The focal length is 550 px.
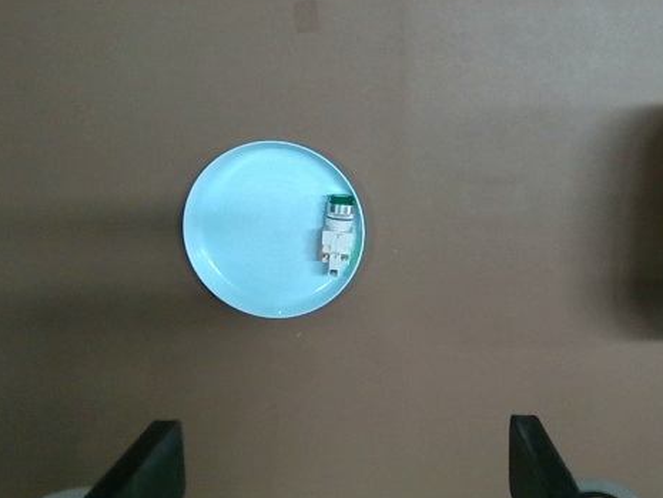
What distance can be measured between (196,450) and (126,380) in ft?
0.369

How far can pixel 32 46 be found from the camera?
22.22 inches

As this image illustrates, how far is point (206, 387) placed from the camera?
0.638 m

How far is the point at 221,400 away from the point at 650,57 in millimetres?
583

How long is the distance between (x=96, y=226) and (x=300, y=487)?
1.218ft

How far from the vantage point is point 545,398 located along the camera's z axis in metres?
0.610

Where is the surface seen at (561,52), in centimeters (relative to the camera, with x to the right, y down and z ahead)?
(22.9, -19.6, 52.2)

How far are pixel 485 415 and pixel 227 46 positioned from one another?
0.483 m

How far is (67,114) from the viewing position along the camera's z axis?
0.578 meters

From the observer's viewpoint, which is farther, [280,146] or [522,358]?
[522,358]

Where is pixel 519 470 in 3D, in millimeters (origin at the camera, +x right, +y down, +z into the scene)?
(47, 55, 136)

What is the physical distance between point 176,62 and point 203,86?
35 millimetres

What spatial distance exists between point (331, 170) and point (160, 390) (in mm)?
314

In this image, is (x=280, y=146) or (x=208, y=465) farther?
(x=208, y=465)

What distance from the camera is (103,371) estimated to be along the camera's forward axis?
643mm

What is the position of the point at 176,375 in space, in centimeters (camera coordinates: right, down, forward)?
(-17.1, 14.0, 63.7)

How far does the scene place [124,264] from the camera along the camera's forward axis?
2.006ft

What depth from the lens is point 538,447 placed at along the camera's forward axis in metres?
0.127

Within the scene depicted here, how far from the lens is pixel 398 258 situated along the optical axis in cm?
58.6

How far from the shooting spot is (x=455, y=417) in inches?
24.54

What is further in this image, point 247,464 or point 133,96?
point 247,464

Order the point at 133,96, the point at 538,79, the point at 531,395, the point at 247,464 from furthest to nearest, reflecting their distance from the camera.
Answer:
the point at 247,464, the point at 531,395, the point at 133,96, the point at 538,79

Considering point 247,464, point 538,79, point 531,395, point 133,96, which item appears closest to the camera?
point 538,79
